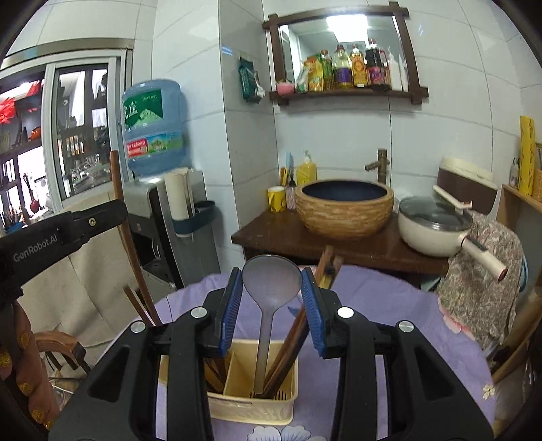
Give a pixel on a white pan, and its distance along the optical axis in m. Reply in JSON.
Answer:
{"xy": [433, 227], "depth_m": 0.446}

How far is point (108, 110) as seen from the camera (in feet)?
2.177

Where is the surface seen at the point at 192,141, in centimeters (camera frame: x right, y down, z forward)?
(-33.3, -32.9, 80.9)

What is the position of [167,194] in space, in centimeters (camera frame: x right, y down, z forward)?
(-37.4, -8.6, 68.5)

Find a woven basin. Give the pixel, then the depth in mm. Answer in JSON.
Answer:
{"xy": [344, 207], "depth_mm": 594}

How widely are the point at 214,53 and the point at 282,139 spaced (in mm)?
570

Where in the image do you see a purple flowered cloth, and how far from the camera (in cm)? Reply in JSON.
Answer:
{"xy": [386, 296], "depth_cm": 40.1}

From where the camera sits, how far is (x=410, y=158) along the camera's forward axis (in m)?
0.779

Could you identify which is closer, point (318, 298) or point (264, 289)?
point (318, 298)

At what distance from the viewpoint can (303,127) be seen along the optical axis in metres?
0.972

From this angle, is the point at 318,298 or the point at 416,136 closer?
the point at 318,298

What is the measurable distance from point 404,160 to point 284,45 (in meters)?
0.847

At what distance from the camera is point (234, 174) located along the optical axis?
0.799 meters

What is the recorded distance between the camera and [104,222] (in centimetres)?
10.3

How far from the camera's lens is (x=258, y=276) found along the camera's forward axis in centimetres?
12.4

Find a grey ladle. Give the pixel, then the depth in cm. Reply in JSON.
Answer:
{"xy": [271, 282], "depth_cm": 12.2}

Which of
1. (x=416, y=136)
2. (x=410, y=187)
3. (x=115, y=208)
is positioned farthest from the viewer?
(x=410, y=187)

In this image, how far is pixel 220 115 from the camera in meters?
0.703

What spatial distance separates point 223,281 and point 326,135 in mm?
808

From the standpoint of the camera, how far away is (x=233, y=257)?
948 millimetres

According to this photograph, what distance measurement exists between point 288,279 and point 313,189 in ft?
2.554
